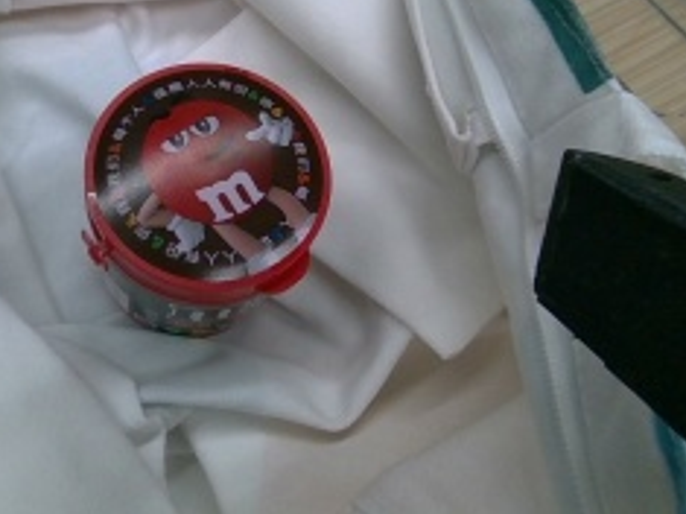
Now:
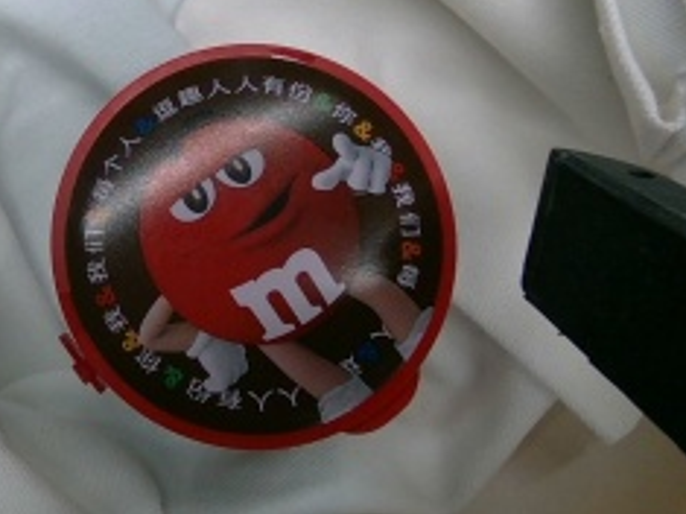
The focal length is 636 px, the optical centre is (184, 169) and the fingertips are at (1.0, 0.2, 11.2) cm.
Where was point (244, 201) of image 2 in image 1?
[205, 143]
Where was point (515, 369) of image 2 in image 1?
[386, 319]
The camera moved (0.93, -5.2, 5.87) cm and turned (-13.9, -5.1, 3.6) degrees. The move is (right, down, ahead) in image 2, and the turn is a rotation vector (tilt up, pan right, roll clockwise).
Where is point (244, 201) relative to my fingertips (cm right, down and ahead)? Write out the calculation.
Same point in image 1: (205, 143)
Lens distortion: small
Corrected for the turn = (205, 143) rotated by (13.9, 5.1, -3.6) degrees = (257, -20)
Parallax in y = -20 − 201 = -221 px
Pixels from centre = -20 − 169 = -189 px
Depth = (focal length × move down − pixels from centre × move ahead) ÷ parallax = (636 × (-5.2) − (-189) × 5.87) ÷ (-221) = (-3307.2 − (-1109.43)) ÷ (-221) = -2197.77 ÷ (-221) = 9.9 cm
Right of the camera = (x − centre x) × depth ÷ focal length = (244 − 184) × 9.9 ÷ 636 = 0.9 cm
Down from the camera = (y − centre y) × depth ÷ focal length = (201 − 169) × 9.9 ÷ 636 = 0.5 cm
From the fingertips = (right, down, depth) − fingertips = (0.9, 0.5, 9.9) − (1.0, 0.2, 11.2) = (-0.1, 0.3, -1.3) cm
Between the fingers? yes
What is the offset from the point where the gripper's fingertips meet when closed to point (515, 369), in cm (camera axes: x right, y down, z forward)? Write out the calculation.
Same point in image 1: (386, 319)
Lens distortion: small
Corrected for the turn = (386, 319) rotated by (13.9, 5.1, -3.6) degrees = (449, 150)
Parallax in y = 150 − 369 = -219 px
Pixels from centre = 150 − 169 = -19 px
Depth = (focal length × move down − pixels from centre × move ahead) ÷ parallax = (636 × (-5.2) − (-19) × 5.87) ÷ (-219) = (-3307.2 − (-111.53)) ÷ (-219) = -3195.67 ÷ (-219) = 14.6 cm
Right of the camera = (x − centre x) × depth ÷ focal length = (515 − 184) × 14.6 ÷ 636 = 7.6 cm
Down from the camera = (y − centre y) × depth ÷ focal length = (369 − 169) × 14.6 ÷ 636 = 4.6 cm
From the fingertips = (right, down, depth) − fingertips = (7.6, 4.6, 14.6) − (1.0, 0.2, 11.2) = (6.6, 4.4, 3.4) cm
Between the fingers? no
